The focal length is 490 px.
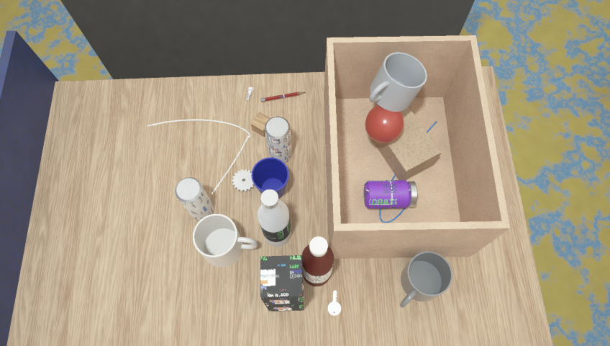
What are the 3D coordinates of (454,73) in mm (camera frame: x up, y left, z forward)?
(219, -333, 1082)

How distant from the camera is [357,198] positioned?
108.2 cm

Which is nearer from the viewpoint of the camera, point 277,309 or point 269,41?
point 277,309

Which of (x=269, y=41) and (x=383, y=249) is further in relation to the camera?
(x=269, y=41)

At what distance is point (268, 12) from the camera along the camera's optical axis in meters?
1.36

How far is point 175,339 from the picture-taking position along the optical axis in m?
0.97

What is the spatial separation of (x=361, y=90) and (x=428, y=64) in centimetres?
16.8

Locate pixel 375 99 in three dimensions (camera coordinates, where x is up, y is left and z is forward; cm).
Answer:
(14.6, -14.0, 96.4)

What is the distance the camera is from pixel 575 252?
1914 millimetres

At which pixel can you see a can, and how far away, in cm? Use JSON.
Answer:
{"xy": [193, 198], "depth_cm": 94.7}

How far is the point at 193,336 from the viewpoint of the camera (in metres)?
0.98

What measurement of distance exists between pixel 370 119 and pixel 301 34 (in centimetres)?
56.5

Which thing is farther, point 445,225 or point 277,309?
point 277,309

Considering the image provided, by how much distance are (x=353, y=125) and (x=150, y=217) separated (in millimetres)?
506

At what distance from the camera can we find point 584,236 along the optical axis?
6.361ft

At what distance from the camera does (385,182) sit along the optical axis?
103.5cm

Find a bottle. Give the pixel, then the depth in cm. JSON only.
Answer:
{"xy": [317, 262], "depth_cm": 85.6}

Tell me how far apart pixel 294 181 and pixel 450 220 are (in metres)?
0.35

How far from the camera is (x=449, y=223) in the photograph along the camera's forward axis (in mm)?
834

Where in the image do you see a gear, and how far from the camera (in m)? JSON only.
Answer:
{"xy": [241, 184], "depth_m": 1.088}
